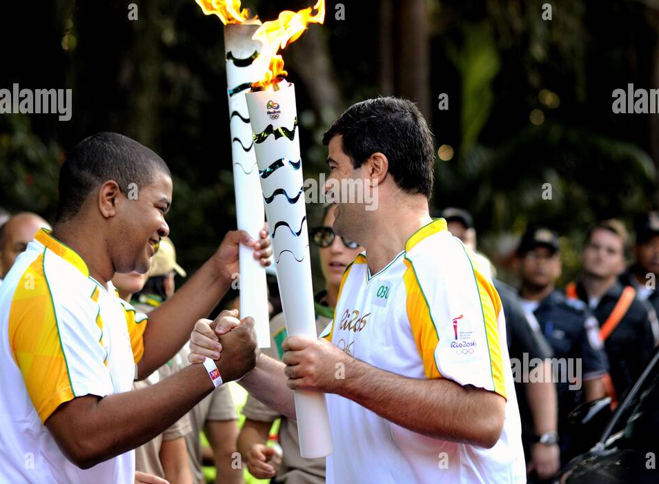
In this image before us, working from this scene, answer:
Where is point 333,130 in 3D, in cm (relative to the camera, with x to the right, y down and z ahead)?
(1, -32, 321)

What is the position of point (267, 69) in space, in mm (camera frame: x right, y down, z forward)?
(-178, -494, 3212)

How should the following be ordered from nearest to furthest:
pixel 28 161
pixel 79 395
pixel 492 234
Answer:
pixel 79 395, pixel 28 161, pixel 492 234

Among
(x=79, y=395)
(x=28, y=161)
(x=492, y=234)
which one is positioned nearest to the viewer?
(x=79, y=395)

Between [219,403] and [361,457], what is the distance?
2394 millimetres

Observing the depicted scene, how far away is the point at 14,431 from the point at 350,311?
977 mm

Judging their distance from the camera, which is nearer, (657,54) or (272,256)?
(272,256)

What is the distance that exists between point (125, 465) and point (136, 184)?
0.80 meters

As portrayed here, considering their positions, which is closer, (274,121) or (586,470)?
(274,121)

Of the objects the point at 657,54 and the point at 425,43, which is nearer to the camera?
the point at 425,43

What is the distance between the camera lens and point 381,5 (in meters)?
13.9

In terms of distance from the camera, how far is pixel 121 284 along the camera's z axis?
15.9 ft

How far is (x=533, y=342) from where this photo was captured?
588 cm

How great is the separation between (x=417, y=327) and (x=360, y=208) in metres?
0.40

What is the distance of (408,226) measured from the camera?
3166mm

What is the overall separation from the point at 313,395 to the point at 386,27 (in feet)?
36.7

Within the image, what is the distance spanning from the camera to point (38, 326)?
9.65ft

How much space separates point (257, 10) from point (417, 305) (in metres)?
9.69

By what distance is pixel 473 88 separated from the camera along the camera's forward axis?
52.0ft

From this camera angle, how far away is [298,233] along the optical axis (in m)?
3.06

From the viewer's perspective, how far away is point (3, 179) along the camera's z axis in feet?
32.1

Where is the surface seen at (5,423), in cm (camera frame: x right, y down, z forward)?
(-85, 47, 295)

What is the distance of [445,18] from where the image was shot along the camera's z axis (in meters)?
16.1
